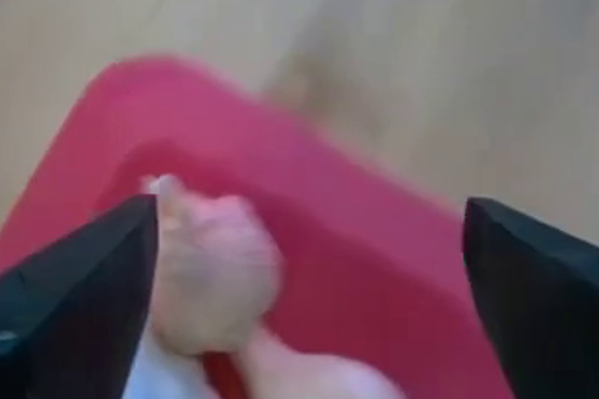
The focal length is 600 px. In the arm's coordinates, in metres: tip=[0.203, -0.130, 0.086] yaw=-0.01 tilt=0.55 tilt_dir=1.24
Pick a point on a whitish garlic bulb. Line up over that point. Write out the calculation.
Whitish garlic bulb: pixel (209, 277)
Spot straight below the gripper: (214, 222)
Gap right in the image ≈ -0.007 m
Gap up in the image ≈ -0.015 m
Image right, in the arm's axes = (cos(yaw), sin(yaw)) = (cos(-0.01), sin(-0.01)) = (1.000, -0.010)
Image up, in the arm's axes = (-sin(yaw), cos(yaw)) = (0.010, 1.000)
Move = gap right × image right + gap up × image up = -0.007 × (1.000, -0.010) + (-0.015) × (0.010, 1.000) = (-0.007, -0.015) m
New position = tip + move = (0.203, -0.130) + (-0.007, -0.015) = (0.196, -0.145) m
Length of the move = √((-0.007)² + (-0.015)²) = 0.017 m
Lined up before moving (within 0.02 m)? 0.017 < 0.02, so yes
